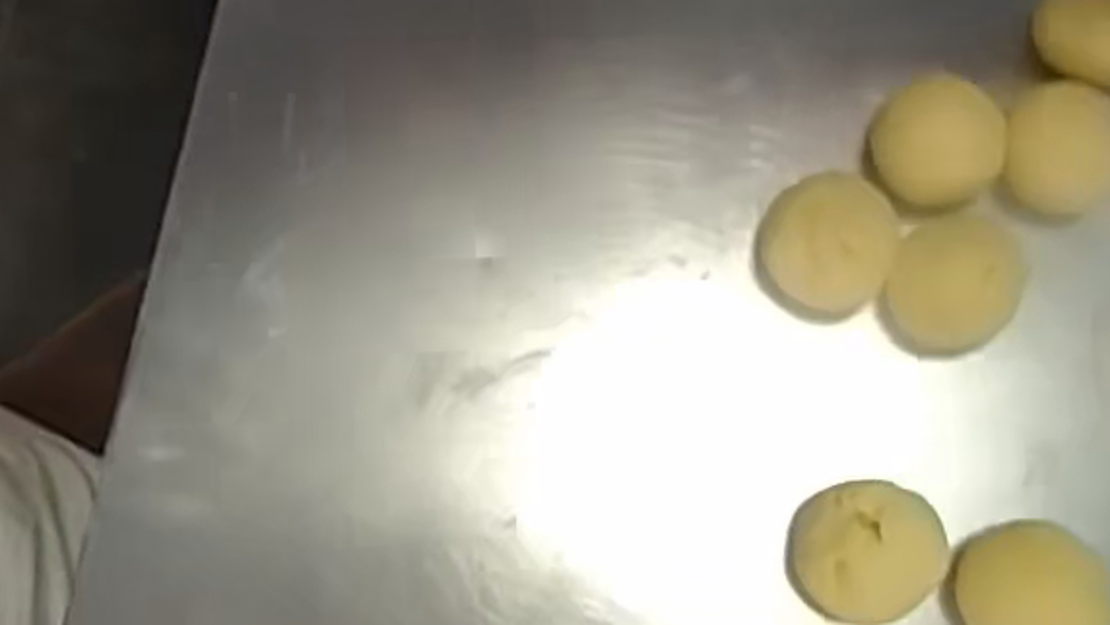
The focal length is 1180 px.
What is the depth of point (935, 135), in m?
0.41
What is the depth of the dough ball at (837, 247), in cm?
41.7
